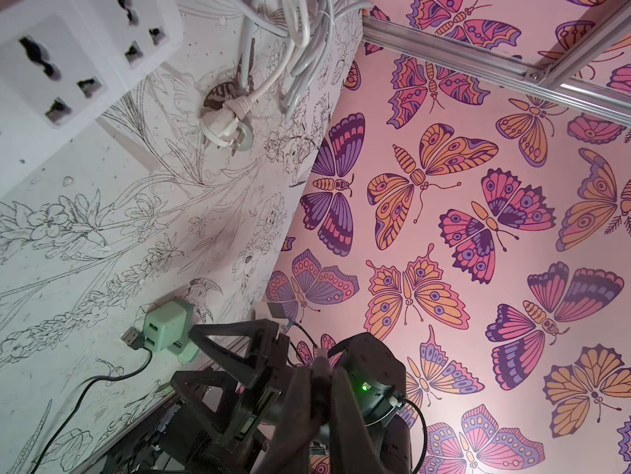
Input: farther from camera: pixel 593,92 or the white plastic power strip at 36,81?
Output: Pixel 593,92
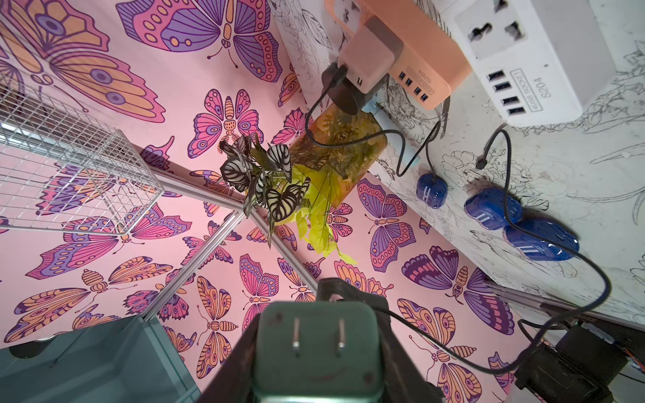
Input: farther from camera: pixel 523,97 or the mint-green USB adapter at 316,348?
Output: Pixel 523,97
